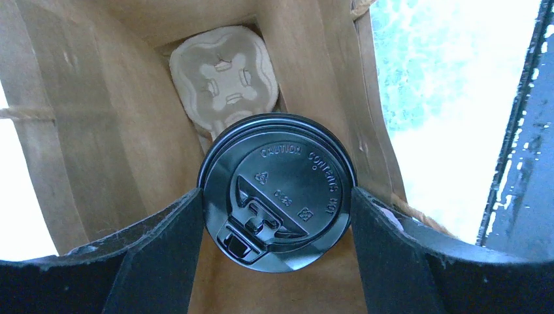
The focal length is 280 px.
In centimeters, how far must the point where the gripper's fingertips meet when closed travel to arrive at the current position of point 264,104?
14.5

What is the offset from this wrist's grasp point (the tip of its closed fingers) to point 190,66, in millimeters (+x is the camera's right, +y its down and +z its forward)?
(-83, -104, 114)

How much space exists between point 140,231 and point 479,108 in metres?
0.299

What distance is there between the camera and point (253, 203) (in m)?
0.145

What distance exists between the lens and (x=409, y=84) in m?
0.284

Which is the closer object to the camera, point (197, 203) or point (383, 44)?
point (197, 203)

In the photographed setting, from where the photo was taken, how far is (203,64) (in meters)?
0.264

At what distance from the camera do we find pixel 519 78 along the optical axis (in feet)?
0.800

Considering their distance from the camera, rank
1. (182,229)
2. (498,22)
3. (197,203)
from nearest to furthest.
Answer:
(182,229)
(197,203)
(498,22)

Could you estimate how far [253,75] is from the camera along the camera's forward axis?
267mm

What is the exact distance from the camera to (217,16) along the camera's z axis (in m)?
0.247

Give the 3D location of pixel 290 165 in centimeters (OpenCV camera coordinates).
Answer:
(0.4, 0.4, 14.1)

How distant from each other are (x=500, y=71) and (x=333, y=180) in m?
0.217

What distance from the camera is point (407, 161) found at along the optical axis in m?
0.309

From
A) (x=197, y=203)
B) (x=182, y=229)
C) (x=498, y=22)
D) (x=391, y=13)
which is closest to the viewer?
(x=182, y=229)

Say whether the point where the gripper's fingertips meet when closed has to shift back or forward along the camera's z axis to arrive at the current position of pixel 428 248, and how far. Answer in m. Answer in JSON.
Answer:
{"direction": "back", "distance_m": 0.080}

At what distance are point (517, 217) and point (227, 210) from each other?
29.6 cm

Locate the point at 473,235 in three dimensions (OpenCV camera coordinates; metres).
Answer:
(0.207, 0.083, 0.302)

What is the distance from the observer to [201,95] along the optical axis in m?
0.270

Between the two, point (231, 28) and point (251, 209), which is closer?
point (251, 209)

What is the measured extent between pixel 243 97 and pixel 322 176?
0.517ft

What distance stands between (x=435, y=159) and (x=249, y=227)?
0.235m

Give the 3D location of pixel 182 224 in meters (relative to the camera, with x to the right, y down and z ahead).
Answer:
(-0.033, 0.022, 0.094)

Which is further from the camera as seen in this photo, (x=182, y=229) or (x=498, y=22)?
(x=498, y=22)

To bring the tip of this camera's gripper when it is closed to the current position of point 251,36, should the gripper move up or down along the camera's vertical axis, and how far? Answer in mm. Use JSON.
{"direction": "up", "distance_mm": 130}

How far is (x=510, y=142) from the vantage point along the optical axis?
261 mm

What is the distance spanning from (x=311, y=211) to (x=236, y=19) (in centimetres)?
19.8
